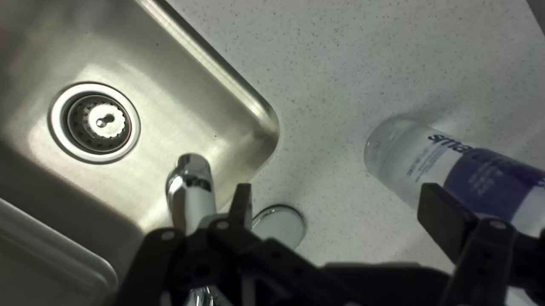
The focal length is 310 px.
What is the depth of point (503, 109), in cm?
34.6
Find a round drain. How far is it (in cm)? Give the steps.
Pixel: (93, 116)
Opposite edges: (77, 157), (112, 88)
Span in pixels = √((112 - 77)² + (157 - 88)²) = 77 px
Real span ≈ 11.5 cm
Depth = focal length × real span / span in pixels = 310 × 11.5 / 77 = 46.3 cm
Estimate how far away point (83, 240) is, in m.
0.47
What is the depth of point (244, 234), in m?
0.11
